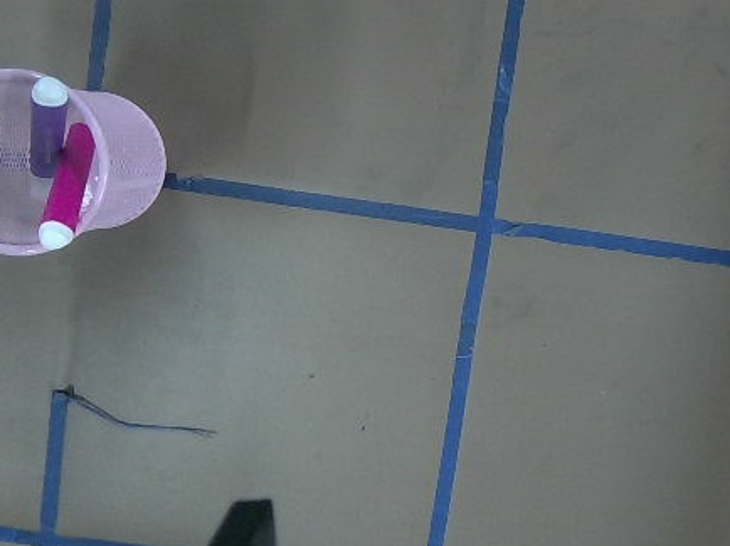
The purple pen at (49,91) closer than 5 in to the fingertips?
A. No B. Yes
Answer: A. No
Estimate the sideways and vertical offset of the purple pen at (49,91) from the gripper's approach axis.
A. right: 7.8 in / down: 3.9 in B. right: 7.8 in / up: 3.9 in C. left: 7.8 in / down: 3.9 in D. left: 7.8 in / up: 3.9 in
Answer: D. left: 7.8 in / up: 3.9 in
